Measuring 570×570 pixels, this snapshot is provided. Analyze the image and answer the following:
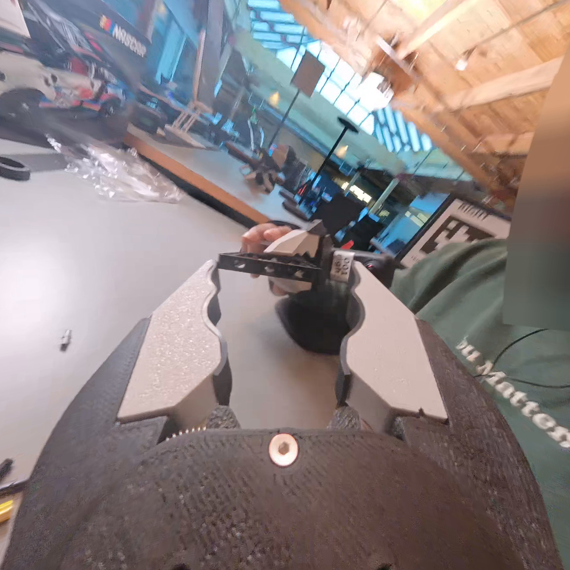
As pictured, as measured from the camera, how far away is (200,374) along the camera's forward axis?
7.0 cm

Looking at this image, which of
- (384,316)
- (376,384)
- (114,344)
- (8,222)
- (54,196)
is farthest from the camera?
(54,196)

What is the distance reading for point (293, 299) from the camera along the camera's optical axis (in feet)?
1.364

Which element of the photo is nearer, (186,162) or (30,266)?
(30,266)

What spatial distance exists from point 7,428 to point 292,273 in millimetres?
198

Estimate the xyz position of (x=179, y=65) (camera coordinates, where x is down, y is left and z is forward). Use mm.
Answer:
(-930, 448, 1026)

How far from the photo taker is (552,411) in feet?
0.622

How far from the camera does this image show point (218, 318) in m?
0.110

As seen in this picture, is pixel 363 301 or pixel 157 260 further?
pixel 157 260

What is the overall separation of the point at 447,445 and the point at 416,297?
0.356 meters

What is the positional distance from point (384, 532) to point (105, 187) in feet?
1.846

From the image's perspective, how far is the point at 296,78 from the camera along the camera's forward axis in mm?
2508

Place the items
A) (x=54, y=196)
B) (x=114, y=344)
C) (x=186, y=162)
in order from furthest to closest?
(x=186, y=162) > (x=54, y=196) > (x=114, y=344)

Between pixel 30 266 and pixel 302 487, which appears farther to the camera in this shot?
pixel 30 266

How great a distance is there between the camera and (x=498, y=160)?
4645mm

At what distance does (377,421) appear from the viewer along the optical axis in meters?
0.066

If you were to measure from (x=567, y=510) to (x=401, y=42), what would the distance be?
568.0 cm

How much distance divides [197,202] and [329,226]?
0.764 m

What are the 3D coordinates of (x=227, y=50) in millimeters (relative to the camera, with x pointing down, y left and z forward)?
(-4360, 1064, 4493)

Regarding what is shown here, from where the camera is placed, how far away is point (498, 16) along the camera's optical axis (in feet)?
8.751

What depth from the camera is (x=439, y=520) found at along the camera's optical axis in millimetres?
41

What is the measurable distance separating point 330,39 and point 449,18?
209.6 cm

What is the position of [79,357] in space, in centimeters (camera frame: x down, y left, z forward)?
(6.1, 17.1, 20.2)
